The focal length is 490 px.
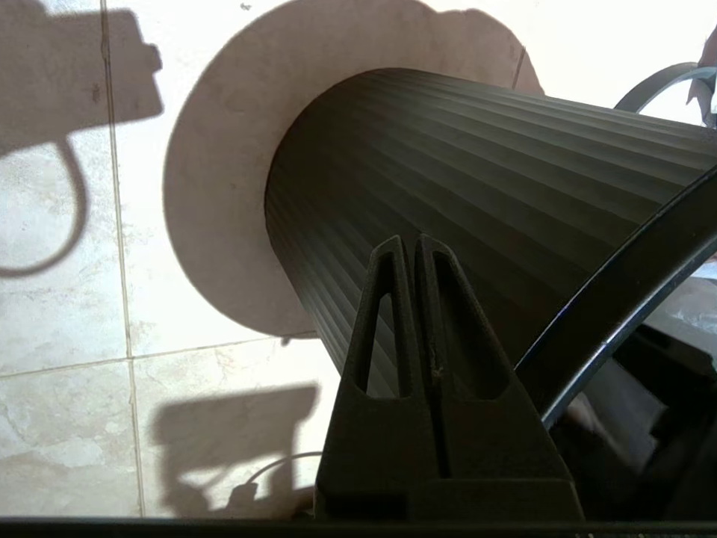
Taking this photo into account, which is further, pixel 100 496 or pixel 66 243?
pixel 100 496

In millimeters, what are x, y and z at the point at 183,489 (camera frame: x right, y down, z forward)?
(-168, 212, 464)

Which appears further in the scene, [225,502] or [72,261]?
[225,502]

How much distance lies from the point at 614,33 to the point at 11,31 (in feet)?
1.488

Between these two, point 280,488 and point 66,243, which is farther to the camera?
point 280,488

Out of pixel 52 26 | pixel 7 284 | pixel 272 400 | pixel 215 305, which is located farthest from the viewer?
pixel 272 400

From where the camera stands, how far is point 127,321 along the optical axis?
14.03 inches

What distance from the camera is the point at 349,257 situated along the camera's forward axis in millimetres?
207

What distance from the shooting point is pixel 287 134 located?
339 mm

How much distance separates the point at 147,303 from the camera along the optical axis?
1.172ft

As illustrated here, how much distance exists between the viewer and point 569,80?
0.433m

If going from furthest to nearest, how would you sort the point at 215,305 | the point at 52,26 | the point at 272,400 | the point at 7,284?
the point at 272,400 → the point at 215,305 → the point at 7,284 → the point at 52,26

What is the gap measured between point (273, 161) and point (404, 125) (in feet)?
0.442

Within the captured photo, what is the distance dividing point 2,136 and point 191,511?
0.381m

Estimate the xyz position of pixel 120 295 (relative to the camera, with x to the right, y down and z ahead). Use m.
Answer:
(-0.168, 0.019, 0.345)

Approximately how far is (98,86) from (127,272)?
123 millimetres

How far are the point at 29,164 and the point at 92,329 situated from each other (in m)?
0.122

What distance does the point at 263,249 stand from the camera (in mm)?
378

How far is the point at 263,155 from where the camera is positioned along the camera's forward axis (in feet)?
1.123

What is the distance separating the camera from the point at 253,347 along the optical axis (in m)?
0.419

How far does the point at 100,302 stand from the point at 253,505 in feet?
0.988

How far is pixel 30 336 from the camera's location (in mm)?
330

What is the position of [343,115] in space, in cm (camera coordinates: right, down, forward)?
(-0.9, -9.3, 29.5)
